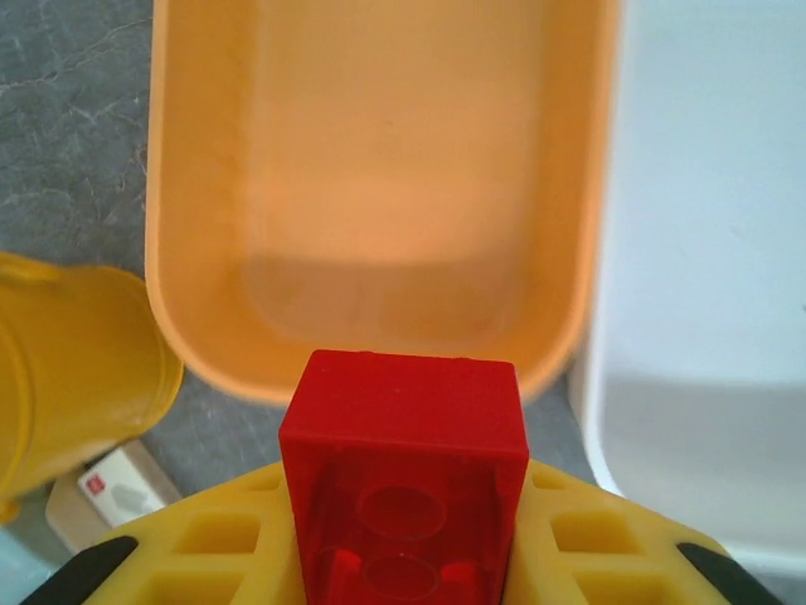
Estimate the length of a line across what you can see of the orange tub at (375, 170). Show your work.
Real size ≈ 16.3 cm
Edges: (147, 201), (598, 201)
Size in pixels = 598 − 147 = 451 px
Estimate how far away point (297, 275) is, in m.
0.243
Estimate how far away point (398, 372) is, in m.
0.074
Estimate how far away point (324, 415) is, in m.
0.065
